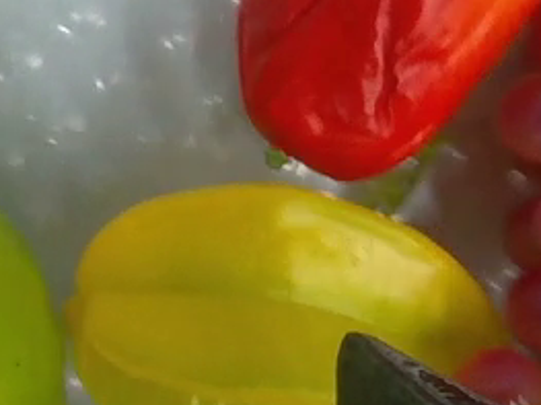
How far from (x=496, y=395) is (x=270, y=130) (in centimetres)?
6.6

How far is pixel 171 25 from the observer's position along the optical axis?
0.692ft

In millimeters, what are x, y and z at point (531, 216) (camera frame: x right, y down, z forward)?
(52, 3, 198)

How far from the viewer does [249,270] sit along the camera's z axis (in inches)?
6.86

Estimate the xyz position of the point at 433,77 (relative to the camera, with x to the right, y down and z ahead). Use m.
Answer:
(0.029, -0.023, 0.176)

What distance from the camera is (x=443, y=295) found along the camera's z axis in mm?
181

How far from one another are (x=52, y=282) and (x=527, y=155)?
0.109 metres

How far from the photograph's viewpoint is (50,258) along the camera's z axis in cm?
20.9

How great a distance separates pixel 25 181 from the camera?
0.678ft

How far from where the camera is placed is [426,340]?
18.0 cm

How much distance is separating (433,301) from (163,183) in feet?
0.229

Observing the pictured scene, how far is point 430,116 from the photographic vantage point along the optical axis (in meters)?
0.182

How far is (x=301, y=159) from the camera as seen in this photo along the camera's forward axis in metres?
0.187

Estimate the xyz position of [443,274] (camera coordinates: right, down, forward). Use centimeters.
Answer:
(3.2, 1.4, 18.2)

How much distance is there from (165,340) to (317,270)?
0.106 ft

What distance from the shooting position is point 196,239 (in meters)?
0.172
